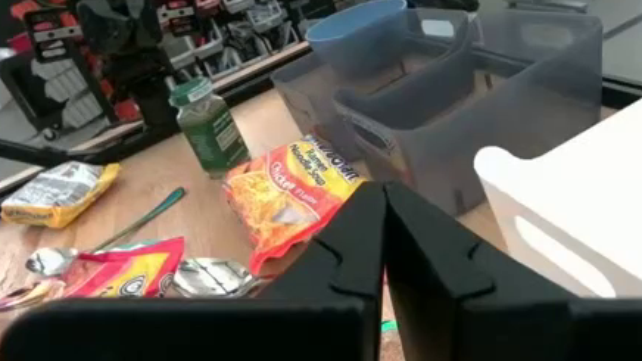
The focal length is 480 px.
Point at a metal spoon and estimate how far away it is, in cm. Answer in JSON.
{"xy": [47, 261], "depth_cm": 46.5}
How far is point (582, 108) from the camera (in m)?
0.36
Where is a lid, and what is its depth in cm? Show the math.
Position in the image: (189, 92)
Edges: (171, 99), (211, 82)
Apparent size = sqrt((211 - 171)^2 + (99 - 82)^2) = 43 px
Real size: about 4.3 cm
Depth = focal length * real size / apparent size = 480 * 4.3 / 43 = 48.0 cm
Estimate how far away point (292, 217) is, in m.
0.37
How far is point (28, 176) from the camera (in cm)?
71.1
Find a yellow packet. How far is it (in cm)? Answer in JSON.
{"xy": [64, 189], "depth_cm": 58.2}
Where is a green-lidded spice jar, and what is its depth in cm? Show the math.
Position in the image: (205, 120)
Edges: (185, 137), (230, 115)
Apparent size = sqrt((230 - 185)^2 + (137 - 115)^2) = 50 px
Real size: about 5.2 cm
Depth = focal length * real size / apparent size = 480 * 5.2 / 50 = 49.9 cm
